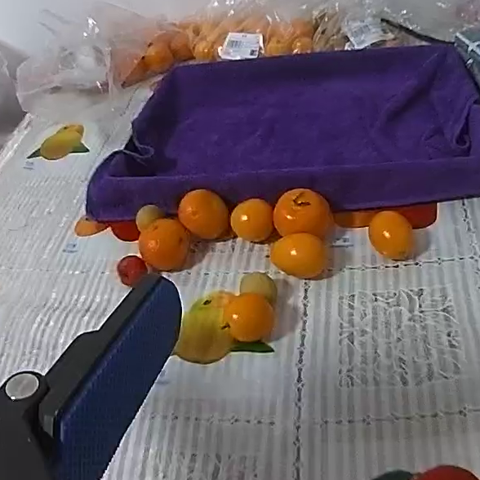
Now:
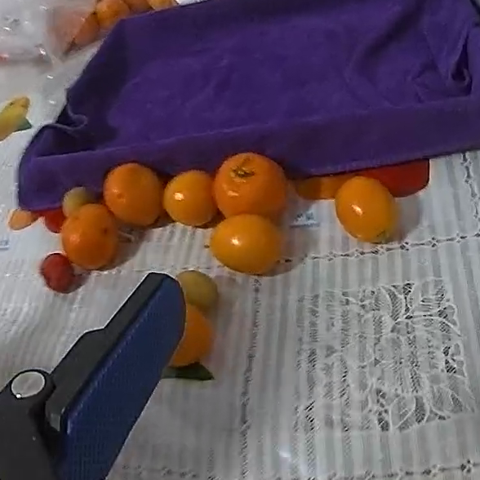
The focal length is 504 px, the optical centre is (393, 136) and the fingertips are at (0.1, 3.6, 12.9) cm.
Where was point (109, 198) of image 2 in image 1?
[183, 215]
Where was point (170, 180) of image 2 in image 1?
[236, 205]
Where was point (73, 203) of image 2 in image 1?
[148, 217]
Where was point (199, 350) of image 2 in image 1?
[261, 331]
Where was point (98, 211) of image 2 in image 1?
[174, 224]
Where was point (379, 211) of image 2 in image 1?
[402, 236]
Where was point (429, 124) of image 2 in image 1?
[438, 176]
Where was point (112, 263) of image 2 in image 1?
[181, 266]
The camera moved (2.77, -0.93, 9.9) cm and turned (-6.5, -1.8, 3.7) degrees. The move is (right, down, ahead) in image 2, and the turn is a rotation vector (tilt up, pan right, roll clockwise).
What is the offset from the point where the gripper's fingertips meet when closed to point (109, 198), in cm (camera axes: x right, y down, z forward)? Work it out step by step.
Match in image 1: (183, 215)
Lens distortion: too large to triangulate
Depth ≈ 27.4 cm
Right of the camera ≈ -17.6 cm
Down from the camera ≈ 3.9 cm
Offset = (right, down, depth) - fingertips = (-17.6, 3.9, 27.4) - (0.1, 3.6, 12.9) = (-17.7, 0.3, 14.5) cm
Between the fingers? no
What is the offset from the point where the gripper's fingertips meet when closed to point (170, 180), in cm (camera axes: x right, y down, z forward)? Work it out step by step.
Match in image 1: (236, 205)
Lens distortion: too large to triangulate
Depth ≈ 29.9 cm
Right of the camera ≈ -14.3 cm
Down from the camera ≈ 2.8 cm
Offset = (right, down, depth) - fingertips = (-14.3, 2.8, 29.9) - (0.1, 3.6, 12.9) = (-14.4, -0.8, 17.0) cm
Between the fingers? no
